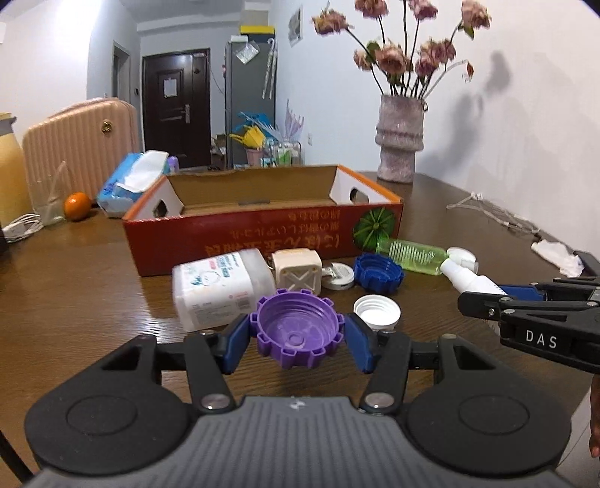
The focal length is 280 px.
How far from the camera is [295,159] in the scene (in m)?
2.151

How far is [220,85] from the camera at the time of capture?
3965mm

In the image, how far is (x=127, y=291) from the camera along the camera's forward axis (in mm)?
266

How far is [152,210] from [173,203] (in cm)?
9.7

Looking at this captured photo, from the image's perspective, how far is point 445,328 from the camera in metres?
0.228

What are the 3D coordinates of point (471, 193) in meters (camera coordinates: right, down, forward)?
(0.467, -0.152, 0.644)

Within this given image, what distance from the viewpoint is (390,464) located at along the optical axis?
0.038m

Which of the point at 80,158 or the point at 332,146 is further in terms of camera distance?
the point at 332,146

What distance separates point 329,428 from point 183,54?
16.792ft

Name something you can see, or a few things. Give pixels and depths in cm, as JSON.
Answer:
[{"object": "purple cap", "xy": [298, 330], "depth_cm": 15.9}, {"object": "open cardboard box", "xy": [263, 233], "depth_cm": 29.9}]

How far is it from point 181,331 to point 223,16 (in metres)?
4.909

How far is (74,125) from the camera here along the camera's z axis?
417 millimetres

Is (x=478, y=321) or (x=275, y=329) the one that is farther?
(x=478, y=321)

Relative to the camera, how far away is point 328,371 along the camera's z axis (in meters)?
0.192

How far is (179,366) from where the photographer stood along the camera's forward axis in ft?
0.303

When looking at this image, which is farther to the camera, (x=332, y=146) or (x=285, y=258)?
(x=332, y=146)

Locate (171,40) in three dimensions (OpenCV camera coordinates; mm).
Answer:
(-2085, -3451, 3292)

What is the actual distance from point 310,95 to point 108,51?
254.8 cm
